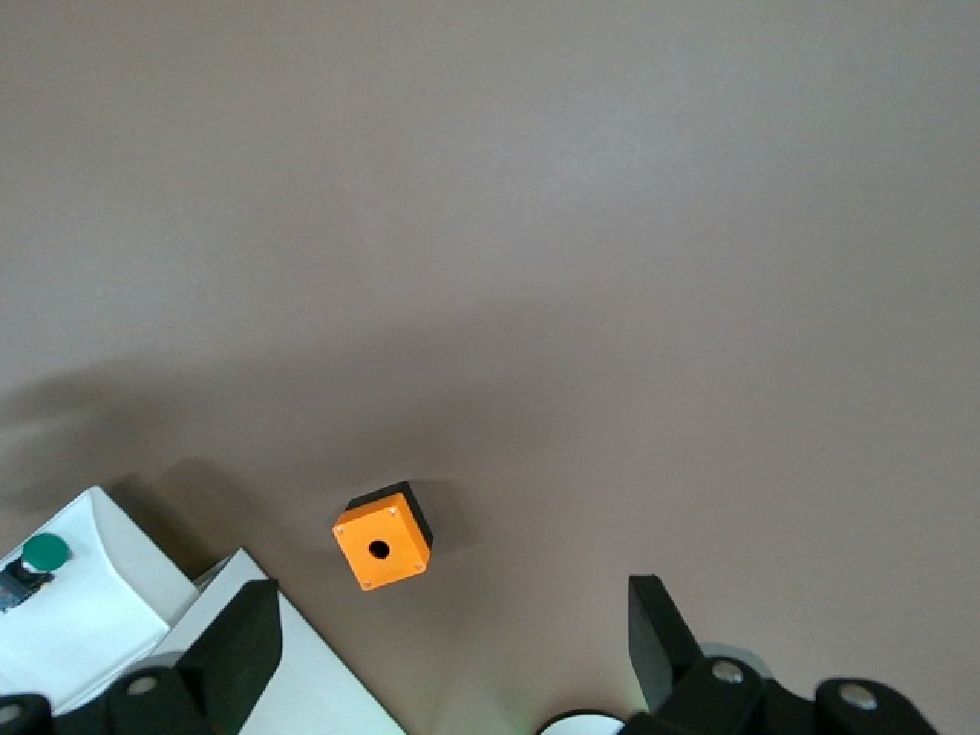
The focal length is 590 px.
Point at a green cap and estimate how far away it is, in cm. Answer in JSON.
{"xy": [46, 552], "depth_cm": 56.1}
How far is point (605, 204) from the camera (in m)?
0.562
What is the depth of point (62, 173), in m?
0.582
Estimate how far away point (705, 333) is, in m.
0.586
